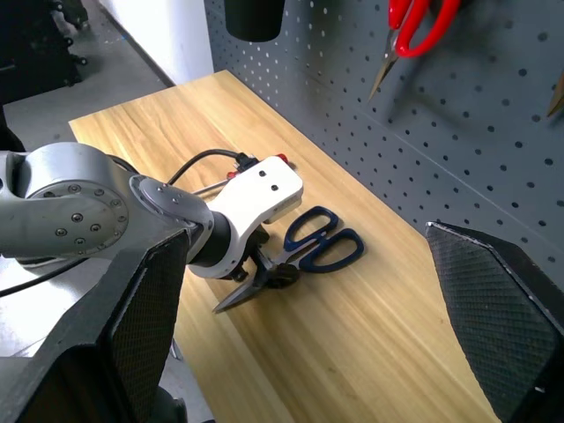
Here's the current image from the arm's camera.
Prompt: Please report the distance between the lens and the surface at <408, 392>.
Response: about 29.2 centimeters

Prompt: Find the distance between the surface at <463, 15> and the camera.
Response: about 26.1 centimeters

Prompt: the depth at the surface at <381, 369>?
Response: about 30.5 centimeters

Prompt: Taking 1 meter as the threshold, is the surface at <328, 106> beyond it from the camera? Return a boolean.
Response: false

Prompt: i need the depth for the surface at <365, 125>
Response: about 42.0 centimeters

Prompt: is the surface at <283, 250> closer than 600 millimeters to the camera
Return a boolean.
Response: true

